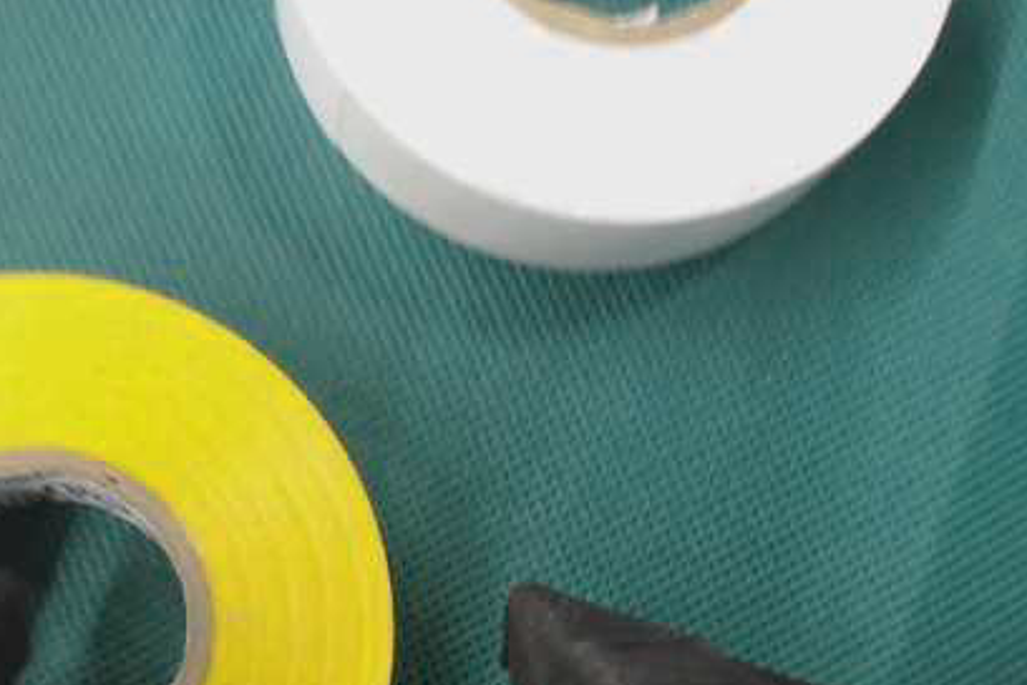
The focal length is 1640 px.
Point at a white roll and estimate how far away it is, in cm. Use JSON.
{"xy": [562, 137], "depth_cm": 17.3}
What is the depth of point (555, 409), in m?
0.189
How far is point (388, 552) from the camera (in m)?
0.187
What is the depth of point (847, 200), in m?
0.193
